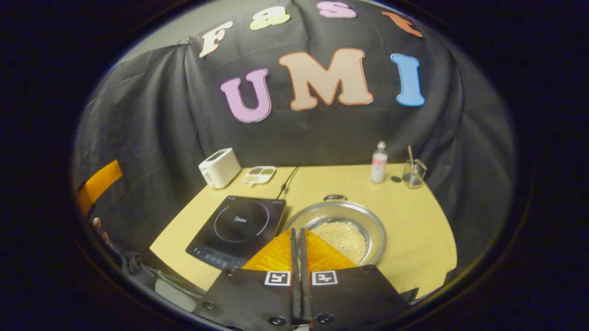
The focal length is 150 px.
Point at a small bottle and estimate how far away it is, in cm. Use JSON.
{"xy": [379, 162], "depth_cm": 51.4}
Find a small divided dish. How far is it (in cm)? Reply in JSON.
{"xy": [260, 174], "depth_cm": 73.5}
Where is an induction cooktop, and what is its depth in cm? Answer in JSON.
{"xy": [238, 230], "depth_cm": 36.5}
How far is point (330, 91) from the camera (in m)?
0.536
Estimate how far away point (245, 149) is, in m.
0.761
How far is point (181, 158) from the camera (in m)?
0.687
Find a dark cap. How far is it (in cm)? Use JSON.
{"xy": [395, 179], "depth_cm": 55.9}
